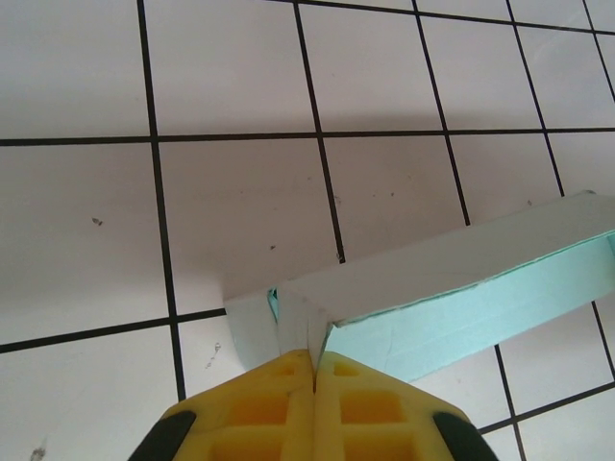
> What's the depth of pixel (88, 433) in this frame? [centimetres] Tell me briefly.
Roughly 17.4 centimeters from the viewpoint.
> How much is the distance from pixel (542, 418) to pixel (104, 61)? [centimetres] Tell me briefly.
Roughly 35.2 centimeters in a straight line.
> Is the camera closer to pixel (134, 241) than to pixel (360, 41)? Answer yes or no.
Yes
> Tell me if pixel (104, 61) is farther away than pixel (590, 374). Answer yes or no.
No
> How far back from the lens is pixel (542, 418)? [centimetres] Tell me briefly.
About 25.2 centimeters.
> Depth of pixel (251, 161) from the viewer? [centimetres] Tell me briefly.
22.7 centimeters, roughly.
